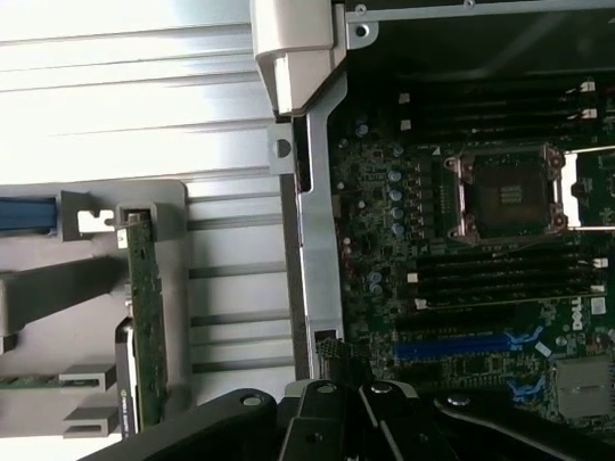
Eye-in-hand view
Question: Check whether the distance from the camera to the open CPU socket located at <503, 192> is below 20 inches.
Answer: Yep.

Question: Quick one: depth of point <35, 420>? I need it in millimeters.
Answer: Around 374 millimeters.

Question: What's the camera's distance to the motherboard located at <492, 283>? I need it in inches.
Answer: Around 13.8 inches.

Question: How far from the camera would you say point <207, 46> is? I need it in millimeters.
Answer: Around 362 millimeters.

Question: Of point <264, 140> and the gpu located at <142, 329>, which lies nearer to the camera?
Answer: The gpu located at <142, 329>.

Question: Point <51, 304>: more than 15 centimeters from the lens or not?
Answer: Yep.

